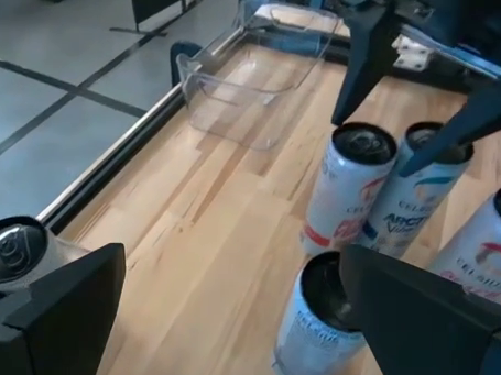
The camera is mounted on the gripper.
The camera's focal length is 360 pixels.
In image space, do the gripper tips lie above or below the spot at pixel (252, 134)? below
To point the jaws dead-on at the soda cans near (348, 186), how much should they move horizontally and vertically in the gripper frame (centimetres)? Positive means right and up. (+11.2, -3.9)
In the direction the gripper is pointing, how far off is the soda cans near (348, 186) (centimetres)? 19.5
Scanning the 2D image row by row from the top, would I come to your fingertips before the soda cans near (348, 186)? no
